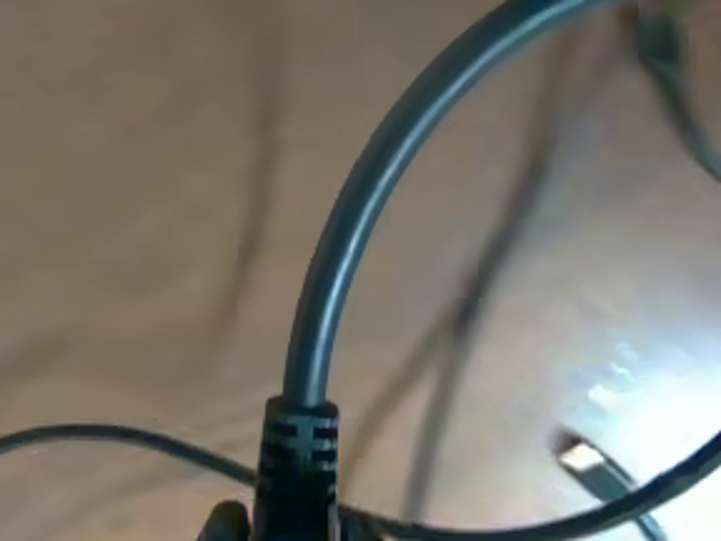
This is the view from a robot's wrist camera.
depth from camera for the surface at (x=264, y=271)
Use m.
The surface at (x=264, y=271) sits about 0.323 m away.

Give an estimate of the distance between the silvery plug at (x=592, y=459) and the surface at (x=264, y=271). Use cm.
Roughly 15.5 cm.

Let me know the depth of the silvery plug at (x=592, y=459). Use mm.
340 mm or so.

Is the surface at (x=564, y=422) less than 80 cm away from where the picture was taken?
Yes

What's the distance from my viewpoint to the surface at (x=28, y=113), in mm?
311 mm.

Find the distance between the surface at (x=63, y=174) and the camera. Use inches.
Depth: 12.4 in.

